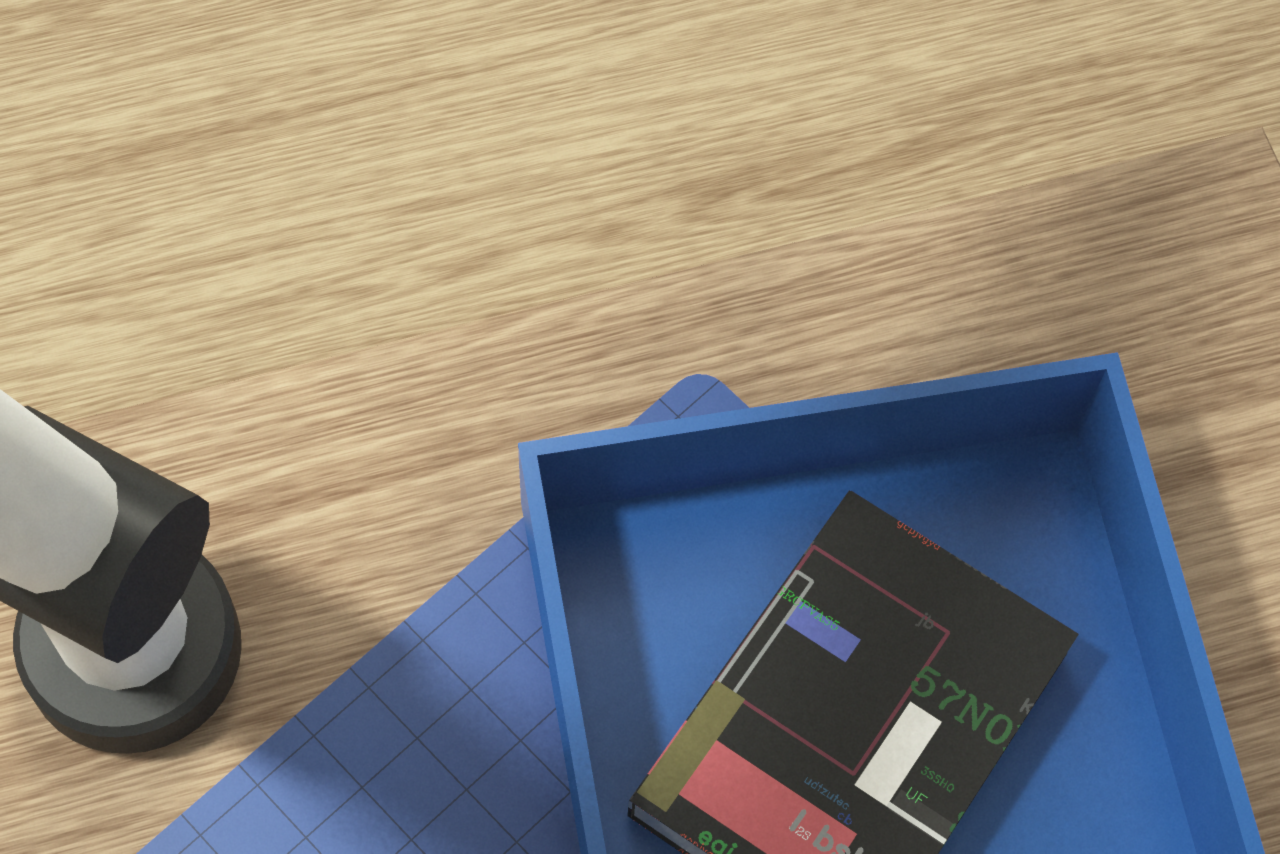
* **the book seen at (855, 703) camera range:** 43.6 in
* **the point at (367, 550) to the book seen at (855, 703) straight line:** 10.2 in
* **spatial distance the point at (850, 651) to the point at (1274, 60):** 52.6 in
